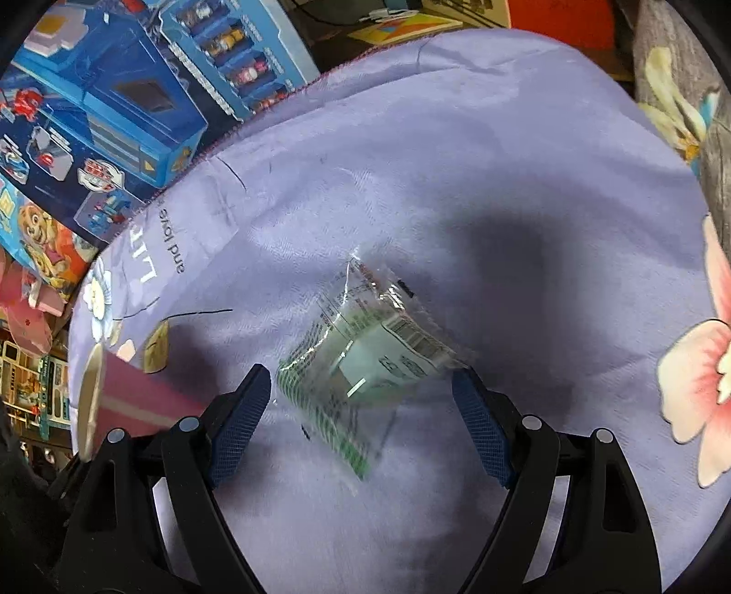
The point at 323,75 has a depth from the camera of 7 in.
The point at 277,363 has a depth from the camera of 6 in.
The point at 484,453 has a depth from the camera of 3 in.
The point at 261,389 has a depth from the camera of 4 in.
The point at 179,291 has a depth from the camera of 9 in.
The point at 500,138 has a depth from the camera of 6 in.
